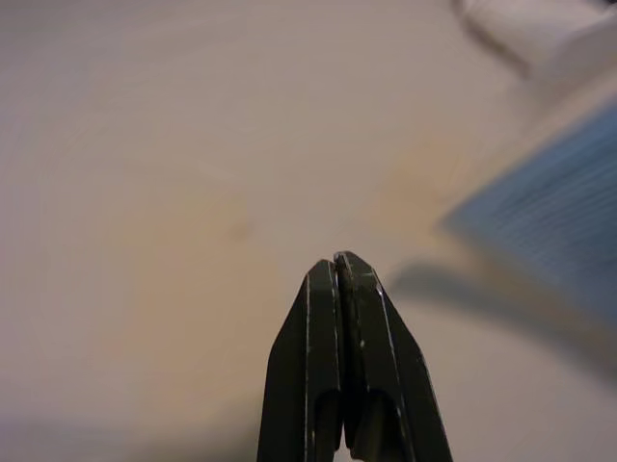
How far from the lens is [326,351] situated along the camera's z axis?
0.237 feet

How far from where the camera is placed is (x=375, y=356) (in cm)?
6.9

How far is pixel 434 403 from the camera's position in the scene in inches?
2.56

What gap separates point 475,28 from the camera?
67.0 cm

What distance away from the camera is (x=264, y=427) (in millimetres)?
66

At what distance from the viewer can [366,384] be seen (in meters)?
0.066

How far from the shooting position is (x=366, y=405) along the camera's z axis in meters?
0.066

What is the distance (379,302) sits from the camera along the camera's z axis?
0.256ft

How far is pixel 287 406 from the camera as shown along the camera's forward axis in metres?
0.066
